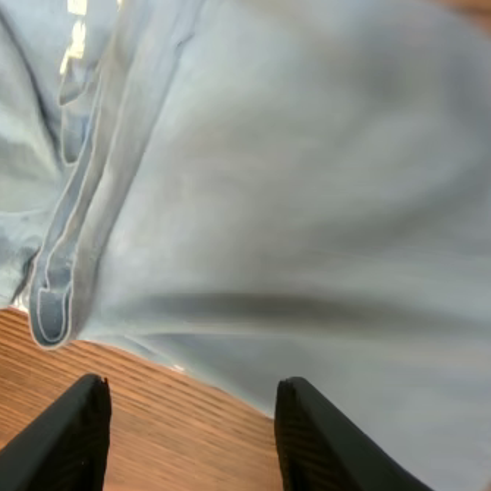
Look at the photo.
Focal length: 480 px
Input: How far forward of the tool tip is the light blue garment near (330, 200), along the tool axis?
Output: 0.115 m
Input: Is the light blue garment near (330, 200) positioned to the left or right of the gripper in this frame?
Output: right
